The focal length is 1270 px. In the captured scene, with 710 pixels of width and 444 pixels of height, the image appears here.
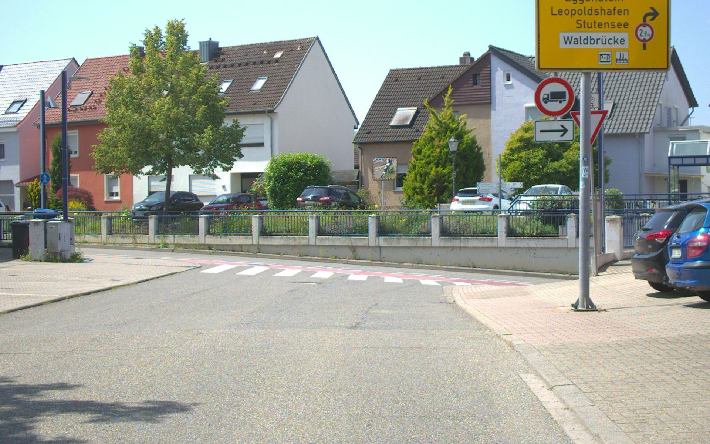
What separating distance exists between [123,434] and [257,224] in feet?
141

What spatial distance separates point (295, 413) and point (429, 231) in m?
38.6

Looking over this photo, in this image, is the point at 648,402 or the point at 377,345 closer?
the point at 648,402

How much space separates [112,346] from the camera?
45.2 ft

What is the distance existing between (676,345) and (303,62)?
67.5 m

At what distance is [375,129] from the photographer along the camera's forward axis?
71.9m

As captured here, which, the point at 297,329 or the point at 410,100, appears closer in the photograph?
the point at 297,329

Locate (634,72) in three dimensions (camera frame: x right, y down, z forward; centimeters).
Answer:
(413, -212, 1859)

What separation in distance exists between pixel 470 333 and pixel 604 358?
3822 millimetres

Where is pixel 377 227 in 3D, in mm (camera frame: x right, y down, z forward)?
(966, 389, 48673)

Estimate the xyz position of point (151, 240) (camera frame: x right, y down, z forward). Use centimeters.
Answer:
(-844, 96, 5324)

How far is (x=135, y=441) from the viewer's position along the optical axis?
7.94 meters

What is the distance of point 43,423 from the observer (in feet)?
28.5

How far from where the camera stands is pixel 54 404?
31.4 feet

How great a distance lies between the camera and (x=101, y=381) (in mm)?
10771

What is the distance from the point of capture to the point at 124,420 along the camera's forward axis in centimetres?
870

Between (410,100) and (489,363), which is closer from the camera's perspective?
(489,363)

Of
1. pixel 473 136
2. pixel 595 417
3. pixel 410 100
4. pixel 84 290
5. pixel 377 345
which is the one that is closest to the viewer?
pixel 595 417

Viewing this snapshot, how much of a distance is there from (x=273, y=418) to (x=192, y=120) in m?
45.3

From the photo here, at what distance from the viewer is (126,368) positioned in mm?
11602

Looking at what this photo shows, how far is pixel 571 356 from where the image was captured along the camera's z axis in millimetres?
12260

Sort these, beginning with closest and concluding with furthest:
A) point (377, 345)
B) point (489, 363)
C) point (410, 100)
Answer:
point (489, 363) < point (377, 345) < point (410, 100)

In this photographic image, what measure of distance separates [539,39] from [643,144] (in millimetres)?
46964
